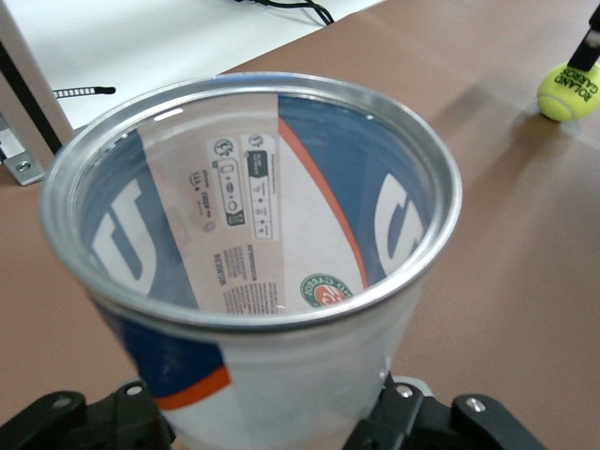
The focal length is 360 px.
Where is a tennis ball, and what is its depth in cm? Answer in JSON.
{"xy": [567, 93], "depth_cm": 39.7}
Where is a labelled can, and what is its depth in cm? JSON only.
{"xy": [250, 224], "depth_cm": 15.5}
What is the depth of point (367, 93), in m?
0.12
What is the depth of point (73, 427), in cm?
10.1
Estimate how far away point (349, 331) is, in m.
0.07
